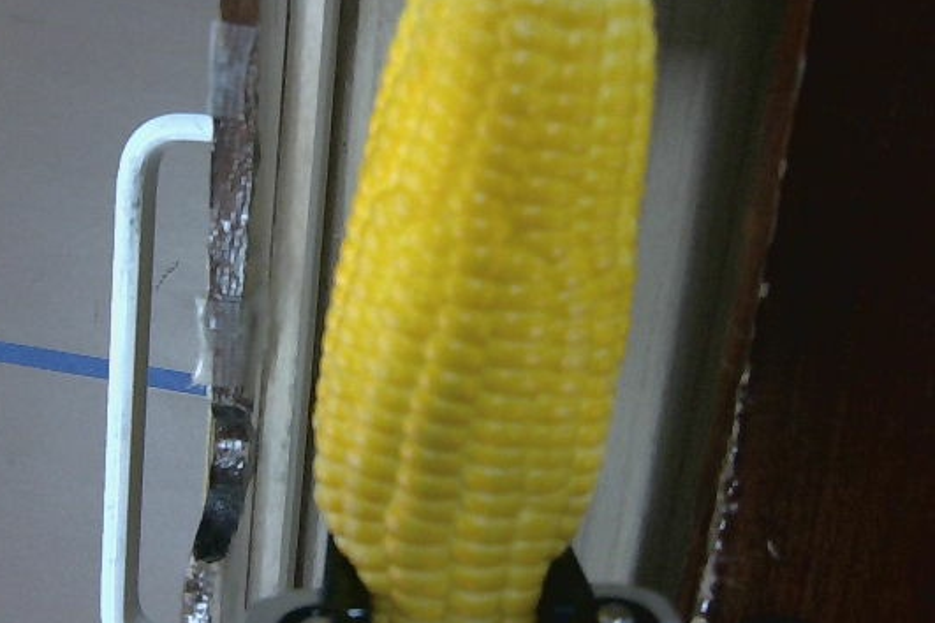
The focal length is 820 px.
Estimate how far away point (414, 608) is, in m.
0.123
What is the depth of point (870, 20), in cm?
15.2
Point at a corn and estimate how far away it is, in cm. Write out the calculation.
Location: (479, 322)
Edges: (348, 222), (631, 281)
Apparent size = sqrt((631 - 348)^2 + (281 - 222)^2) = 289 px
Physical size ≈ 4.4 cm
Depth = focal length * physical size / apparent size = 820 * 4.4 / 289 = 12.5 cm
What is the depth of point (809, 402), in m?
0.160
